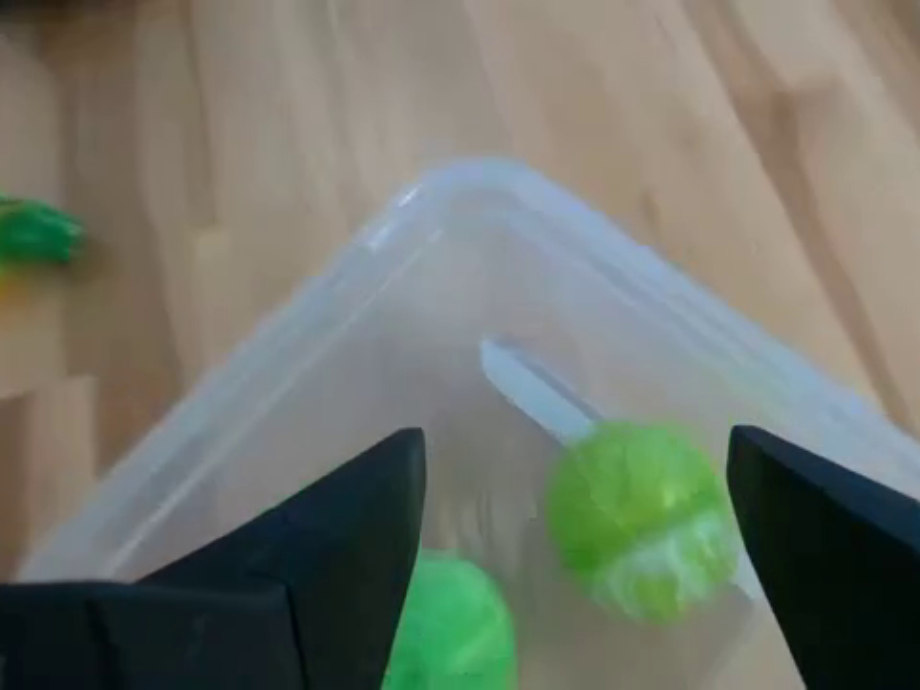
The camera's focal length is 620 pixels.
left or right for the green leafy toy round @ column 643, row 529
Tell me briefly.
Right, I think.

